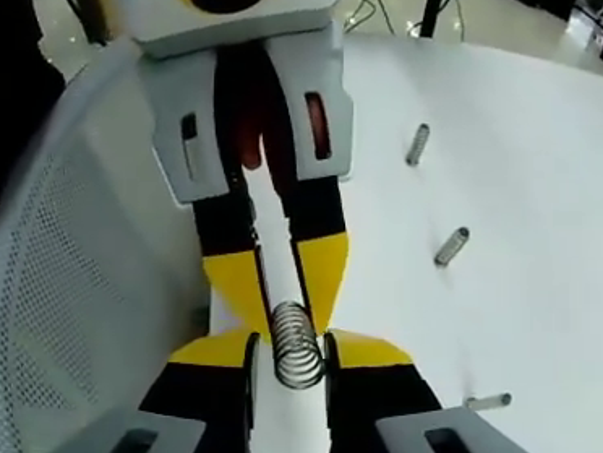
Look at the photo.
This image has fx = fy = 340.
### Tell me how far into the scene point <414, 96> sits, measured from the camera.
0.473 meters.

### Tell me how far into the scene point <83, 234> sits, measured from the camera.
0.250 meters.

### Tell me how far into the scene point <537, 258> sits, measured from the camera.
0.331 meters.

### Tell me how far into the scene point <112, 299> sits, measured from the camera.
0.282 meters.

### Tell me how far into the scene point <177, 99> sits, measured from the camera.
0.119 meters.

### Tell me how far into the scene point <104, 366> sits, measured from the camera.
0.250 meters.

